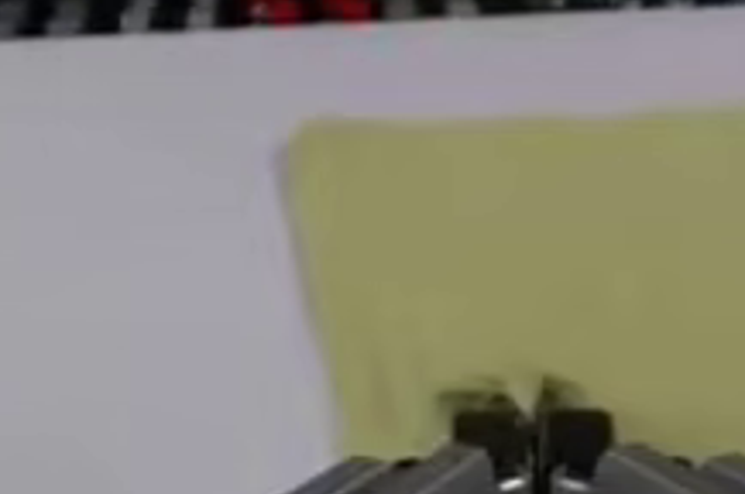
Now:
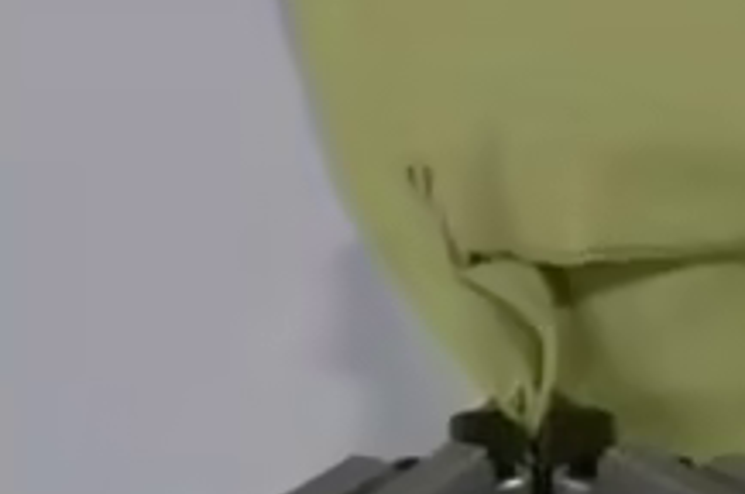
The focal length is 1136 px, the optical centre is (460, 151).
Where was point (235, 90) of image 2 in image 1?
[193, 348]
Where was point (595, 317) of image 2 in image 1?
out of view
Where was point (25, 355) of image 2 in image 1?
out of view
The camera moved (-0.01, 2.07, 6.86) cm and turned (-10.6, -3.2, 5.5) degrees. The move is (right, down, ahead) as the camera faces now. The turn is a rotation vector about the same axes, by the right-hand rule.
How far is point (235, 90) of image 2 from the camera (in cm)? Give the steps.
Match in image 1: (193, 348)
Lens distortion: small
Without the rotation = (193, 348) rotated by (10.6, 3.2, -5.5) degrees = (273, 156)
Parallax in y = 156 - 90 = 66 px
Pixels from centre = 156 - 151 = 5 px
Depth = (focal length × move down - pixels from centre × move ahead) / parallax = (1136 × 2.07 - 5 × 6.86) / 66 = (2351.52 - 34.3) / 66 = 2317.22 / 66 = 35.1 cm
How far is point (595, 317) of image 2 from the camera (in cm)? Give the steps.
Match in image 1: out of view, so can't triangulate
Estimated depth ≈ 26.9 cm
